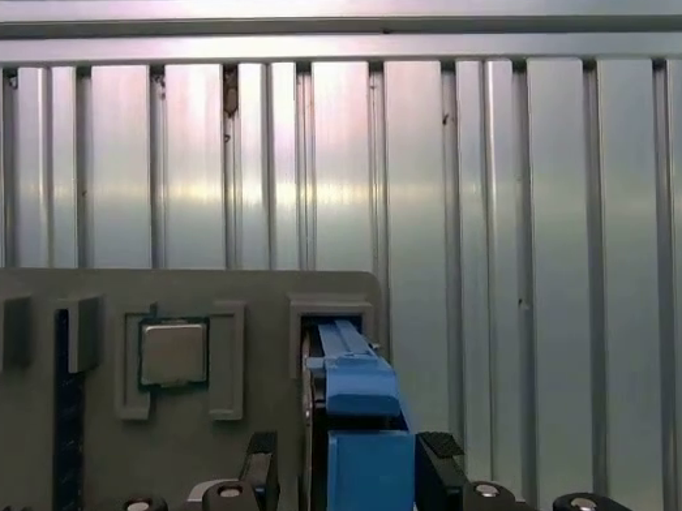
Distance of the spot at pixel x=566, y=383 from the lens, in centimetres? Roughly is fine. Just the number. 29
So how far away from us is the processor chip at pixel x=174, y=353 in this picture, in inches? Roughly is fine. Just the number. 10
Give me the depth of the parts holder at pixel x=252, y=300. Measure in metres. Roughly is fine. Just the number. 0.27
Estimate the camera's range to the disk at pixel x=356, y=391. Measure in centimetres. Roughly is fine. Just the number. 12
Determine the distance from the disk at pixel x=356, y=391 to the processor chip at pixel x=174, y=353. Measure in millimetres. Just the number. 164
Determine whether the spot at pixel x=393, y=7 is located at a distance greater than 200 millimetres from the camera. Yes.
